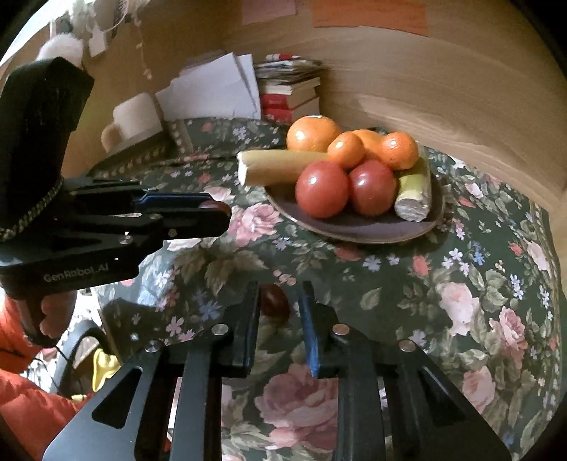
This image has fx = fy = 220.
Where along the depth axis is the spot at pixel (x=137, y=139), counting from the camera? No need to be exact.
=> 308mm.
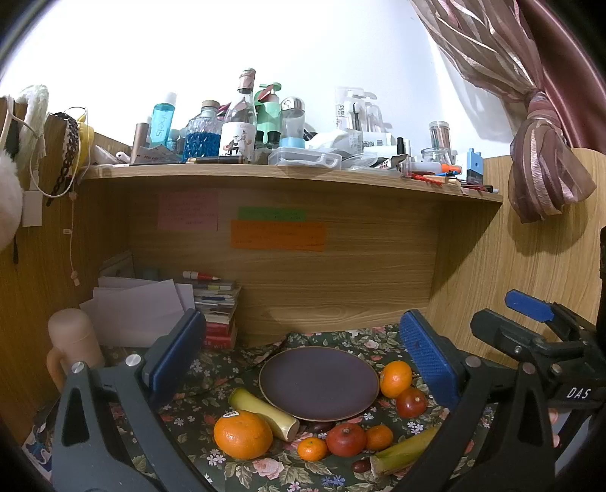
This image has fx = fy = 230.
Where along the depth axis is the spot at pixel (x=353, y=346), counting from the camera? No need to be exact.
=> 470mm.
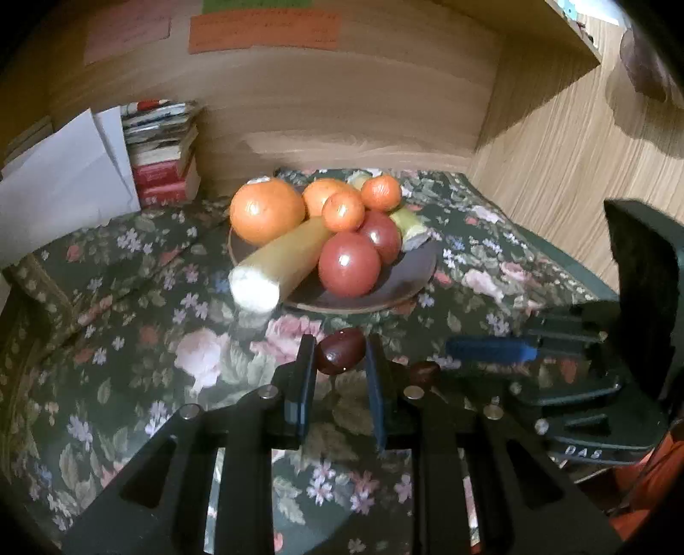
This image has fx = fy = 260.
Where along the depth axis is the spot at pixel (x=328, y=462), counting from the camera? No need to be exact.
=> 112mm.
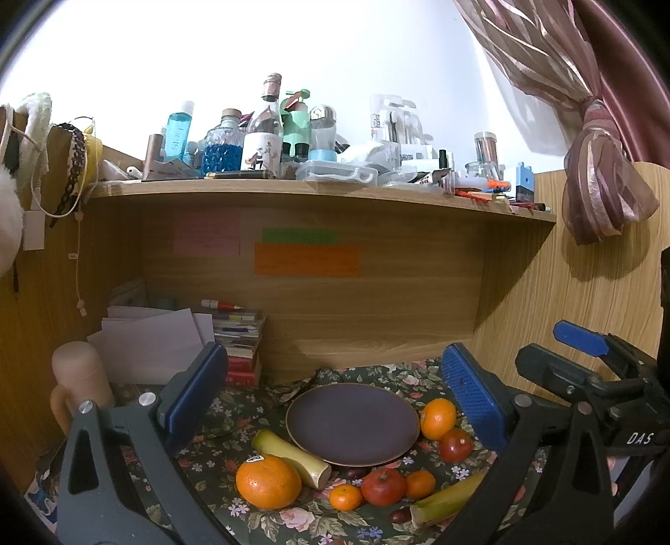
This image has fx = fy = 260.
Where along the depth axis is the spot at pixel (x=426, y=232), counting from the camera? No need to be exact.
=> 520mm.
